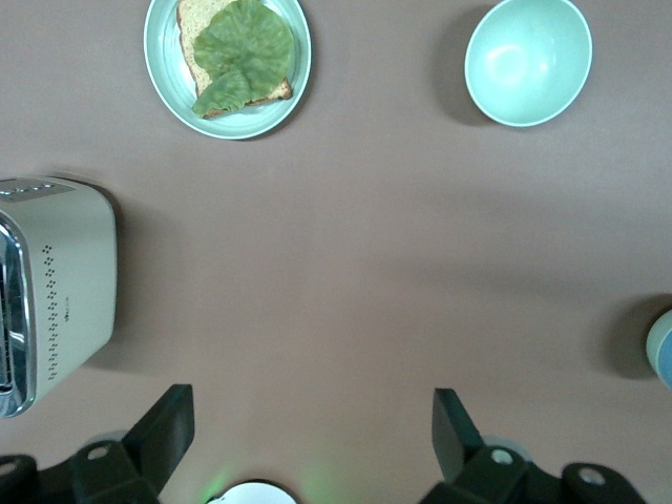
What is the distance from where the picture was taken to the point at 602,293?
1.865 feet

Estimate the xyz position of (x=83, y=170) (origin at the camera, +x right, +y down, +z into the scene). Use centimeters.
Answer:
(-34.8, -11.7, 54.8)

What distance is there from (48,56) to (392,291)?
0.539 meters

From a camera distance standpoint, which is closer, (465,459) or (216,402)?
(465,459)

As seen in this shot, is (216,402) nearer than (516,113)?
No

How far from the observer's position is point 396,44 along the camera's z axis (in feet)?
1.608

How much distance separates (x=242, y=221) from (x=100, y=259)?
18.8 centimetres

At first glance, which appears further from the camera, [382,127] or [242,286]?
[242,286]

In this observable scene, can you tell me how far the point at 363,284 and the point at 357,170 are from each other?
0.520 ft

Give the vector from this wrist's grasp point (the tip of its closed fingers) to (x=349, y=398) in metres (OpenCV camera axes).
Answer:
(0.026, 0.160, 0.471)

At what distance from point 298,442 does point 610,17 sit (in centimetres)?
72.5

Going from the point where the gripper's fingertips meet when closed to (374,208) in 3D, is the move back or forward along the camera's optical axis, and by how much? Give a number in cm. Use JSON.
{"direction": "forward", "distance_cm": 38.3}

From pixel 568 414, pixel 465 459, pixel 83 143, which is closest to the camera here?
pixel 465 459

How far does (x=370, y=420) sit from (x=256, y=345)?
8.52 inches

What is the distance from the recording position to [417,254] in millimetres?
564

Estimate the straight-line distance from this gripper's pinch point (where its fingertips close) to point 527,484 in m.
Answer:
0.087

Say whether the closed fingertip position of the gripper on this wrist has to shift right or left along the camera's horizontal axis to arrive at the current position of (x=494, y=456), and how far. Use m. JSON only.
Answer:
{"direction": "right", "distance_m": 0.051}

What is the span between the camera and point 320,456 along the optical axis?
670 millimetres

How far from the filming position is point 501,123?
0.511 metres

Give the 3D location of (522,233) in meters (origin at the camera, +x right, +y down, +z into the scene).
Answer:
(0.248, -0.031, 0.549)

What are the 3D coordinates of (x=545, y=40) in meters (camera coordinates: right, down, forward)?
(0.238, -0.250, 0.466)

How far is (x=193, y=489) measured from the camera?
70.3cm

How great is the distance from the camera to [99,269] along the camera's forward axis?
52.8 centimetres

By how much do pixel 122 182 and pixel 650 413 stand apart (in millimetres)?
849

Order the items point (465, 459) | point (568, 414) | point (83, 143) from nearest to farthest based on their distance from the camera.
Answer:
point (465, 459)
point (83, 143)
point (568, 414)

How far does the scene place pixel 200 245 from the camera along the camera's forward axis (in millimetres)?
574

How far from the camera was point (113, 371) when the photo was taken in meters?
0.639
